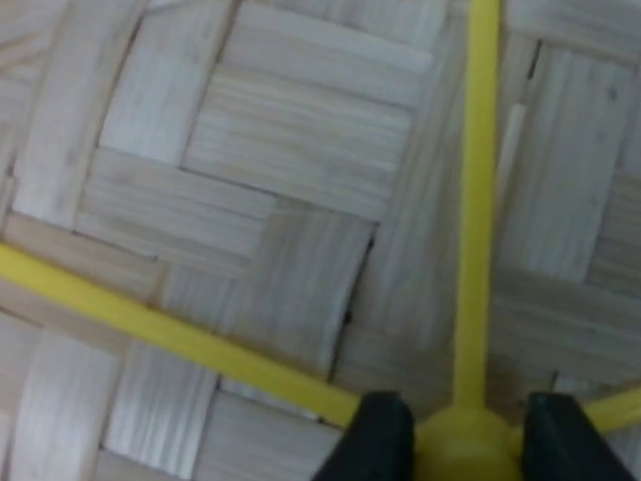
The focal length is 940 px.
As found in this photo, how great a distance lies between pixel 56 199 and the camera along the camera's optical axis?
0.146m

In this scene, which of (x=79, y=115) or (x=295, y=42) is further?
(x=79, y=115)

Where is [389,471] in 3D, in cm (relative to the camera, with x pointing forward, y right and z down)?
(9.4, 0.7, 2.3)

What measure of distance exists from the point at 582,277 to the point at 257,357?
0.133 ft

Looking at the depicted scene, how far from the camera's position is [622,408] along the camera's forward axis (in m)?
0.107

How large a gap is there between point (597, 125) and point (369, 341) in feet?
0.127

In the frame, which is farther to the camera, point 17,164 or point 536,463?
point 17,164

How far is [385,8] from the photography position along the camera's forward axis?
11.9 centimetres

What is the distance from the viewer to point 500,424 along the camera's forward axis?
10.8 cm

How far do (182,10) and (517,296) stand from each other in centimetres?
5.8

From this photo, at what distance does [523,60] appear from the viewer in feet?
0.375

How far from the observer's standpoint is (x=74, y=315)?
5.53 inches

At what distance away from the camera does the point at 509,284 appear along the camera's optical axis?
112 mm

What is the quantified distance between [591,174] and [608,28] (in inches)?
0.72

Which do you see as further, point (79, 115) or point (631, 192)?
point (79, 115)

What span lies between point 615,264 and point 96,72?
81 mm

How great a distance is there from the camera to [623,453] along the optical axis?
0.107 m

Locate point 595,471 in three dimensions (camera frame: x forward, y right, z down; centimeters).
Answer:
(9.1, 2.7, 2.3)

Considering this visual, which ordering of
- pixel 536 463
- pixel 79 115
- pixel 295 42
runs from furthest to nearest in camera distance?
pixel 79 115
pixel 295 42
pixel 536 463

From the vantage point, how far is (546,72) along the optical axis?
113mm

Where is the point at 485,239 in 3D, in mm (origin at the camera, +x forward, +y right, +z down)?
(113, 20, 0)

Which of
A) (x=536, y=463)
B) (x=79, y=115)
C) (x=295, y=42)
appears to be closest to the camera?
(x=536, y=463)

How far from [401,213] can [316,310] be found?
16mm
